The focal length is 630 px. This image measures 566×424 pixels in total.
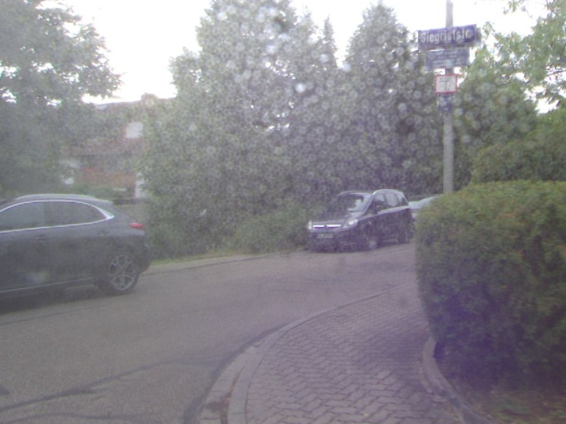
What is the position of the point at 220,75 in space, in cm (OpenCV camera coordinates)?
(-205, -440, 2109)

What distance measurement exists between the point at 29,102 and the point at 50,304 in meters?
5.85

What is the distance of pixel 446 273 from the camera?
439 centimetres

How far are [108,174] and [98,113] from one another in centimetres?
3997

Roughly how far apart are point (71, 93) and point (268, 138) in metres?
8.66

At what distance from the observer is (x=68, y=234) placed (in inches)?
356

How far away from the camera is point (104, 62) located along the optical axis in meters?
15.0

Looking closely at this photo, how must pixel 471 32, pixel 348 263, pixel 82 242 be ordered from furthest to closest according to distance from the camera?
pixel 348 263
pixel 82 242
pixel 471 32

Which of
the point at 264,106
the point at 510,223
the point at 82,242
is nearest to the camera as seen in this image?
the point at 510,223

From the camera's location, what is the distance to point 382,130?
27.7 m

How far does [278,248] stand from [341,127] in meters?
5.80

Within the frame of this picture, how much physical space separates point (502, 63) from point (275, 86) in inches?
533

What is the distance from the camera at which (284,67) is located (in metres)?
22.4

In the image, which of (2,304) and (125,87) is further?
(125,87)

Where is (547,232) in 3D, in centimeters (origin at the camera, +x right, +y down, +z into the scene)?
(185, 14, 422)

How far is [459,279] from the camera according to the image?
170 inches

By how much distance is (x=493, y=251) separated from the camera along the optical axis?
411cm

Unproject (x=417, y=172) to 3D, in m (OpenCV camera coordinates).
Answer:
(6.11, -1.72, 27.76)

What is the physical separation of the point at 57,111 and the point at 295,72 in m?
9.80

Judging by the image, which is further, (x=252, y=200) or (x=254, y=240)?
(x=252, y=200)

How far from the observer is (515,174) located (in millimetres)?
6995

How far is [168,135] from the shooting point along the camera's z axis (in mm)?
23363
